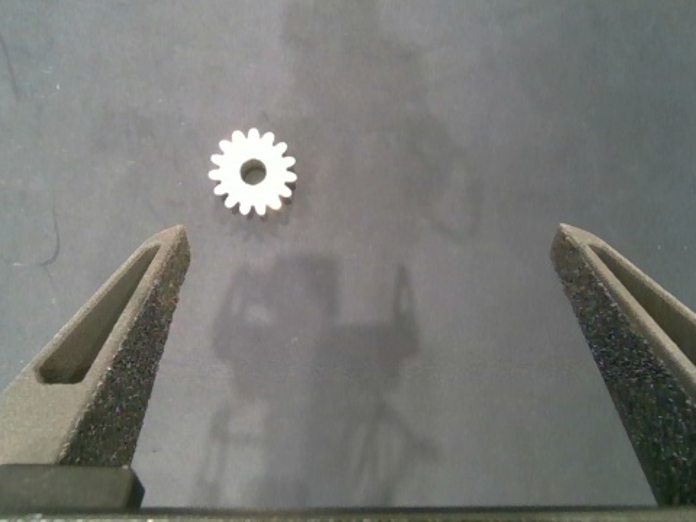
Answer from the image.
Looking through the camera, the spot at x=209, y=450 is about 30.3 centimeters away.
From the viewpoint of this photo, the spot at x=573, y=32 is 33.0 centimeters away.
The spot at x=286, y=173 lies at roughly 27.3 centimeters from the camera.
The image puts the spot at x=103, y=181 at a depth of 29.0 centimeters.
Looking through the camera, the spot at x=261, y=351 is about 30.6 centimeters away.
